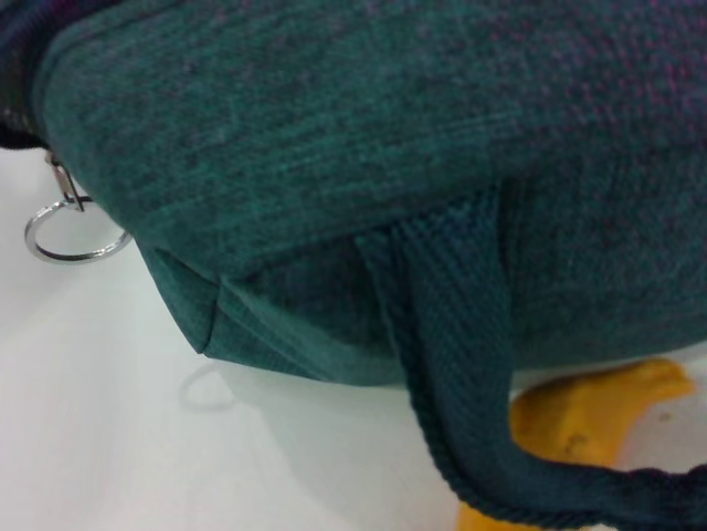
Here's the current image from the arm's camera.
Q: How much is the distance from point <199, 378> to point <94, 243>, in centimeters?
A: Best guess: 7 centimeters.
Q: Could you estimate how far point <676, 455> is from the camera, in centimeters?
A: That's 21 centimeters.
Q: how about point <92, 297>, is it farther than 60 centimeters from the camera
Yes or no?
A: No.
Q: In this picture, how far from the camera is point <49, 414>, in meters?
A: 0.24 meters from the camera.
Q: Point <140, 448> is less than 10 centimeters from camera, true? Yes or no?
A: No.
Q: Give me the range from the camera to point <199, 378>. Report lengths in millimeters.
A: I'd say 245 millimeters.
